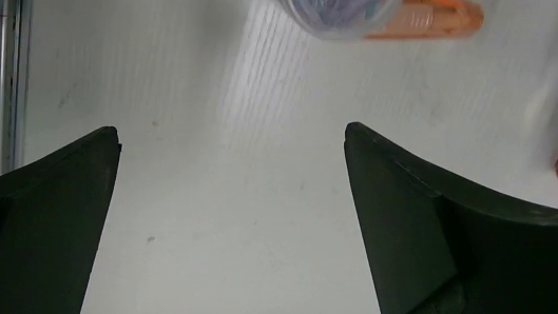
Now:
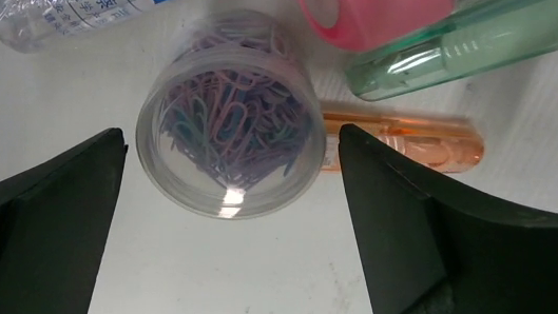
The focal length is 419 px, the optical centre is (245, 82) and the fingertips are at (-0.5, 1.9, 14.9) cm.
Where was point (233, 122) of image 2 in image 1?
out of view
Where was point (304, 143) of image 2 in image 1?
out of view
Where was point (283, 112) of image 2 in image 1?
out of view
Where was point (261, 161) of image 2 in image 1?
[353, 4]
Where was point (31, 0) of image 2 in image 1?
out of view
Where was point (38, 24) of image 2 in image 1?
out of view
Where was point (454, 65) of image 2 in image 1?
out of view
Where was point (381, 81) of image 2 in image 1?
out of view
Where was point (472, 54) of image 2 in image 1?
out of view
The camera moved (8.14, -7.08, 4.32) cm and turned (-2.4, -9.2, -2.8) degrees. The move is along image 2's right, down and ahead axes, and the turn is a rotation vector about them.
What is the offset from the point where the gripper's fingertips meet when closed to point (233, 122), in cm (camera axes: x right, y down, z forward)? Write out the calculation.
In image 1: out of view, so can't triangulate
Estimated depth ≈ 13.1 cm
Right of the camera = (x - centre x) * depth / focal length = (233 - 245) * 13.1 / 419 = -0.4 cm
Down from the camera = (y - centre y) * depth / focal length = (122 - 82) * 13.1 / 419 = 1.3 cm
From the fingertips = (right, down, depth) - fingertips = (-0.4, 1.3, 13.1) - (-0.5, 1.9, 14.9) = (0.1, -0.6, -1.8) cm
Between the fingers? no
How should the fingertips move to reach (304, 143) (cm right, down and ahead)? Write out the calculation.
In image 1: out of view, so can't triangulate
Estimated depth ≈ 13.3 cm
Right of the camera = (x - centre x) * depth / focal length = (304 - 245) * 13.3 / 419 = 1.9 cm
Down from the camera = (y - centre y) * depth / focal length = (143 - 82) * 13.3 / 419 = 1.9 cm
From the fingertips = (right, down, depth) - fingertips = (1.9, 1.9, 13.3) - (-0.5, 1.9, 14.9) = (2.4, 0.0, -1.6) cm
Between the fingers? maybe
